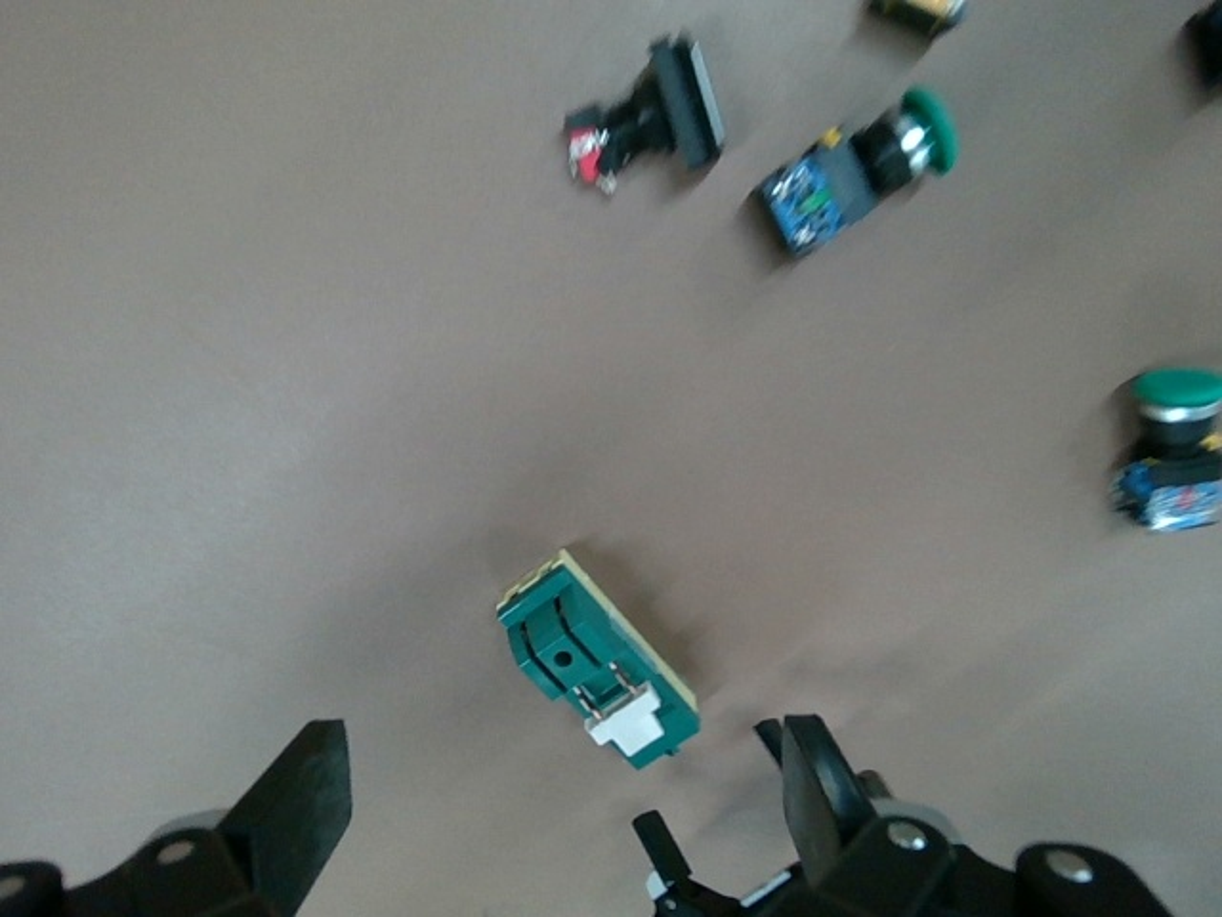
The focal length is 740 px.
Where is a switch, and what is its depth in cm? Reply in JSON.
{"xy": [594, 661], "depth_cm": 35.5}
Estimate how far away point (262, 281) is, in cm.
33.8
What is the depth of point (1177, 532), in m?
0.394
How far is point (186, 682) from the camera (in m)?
0.404
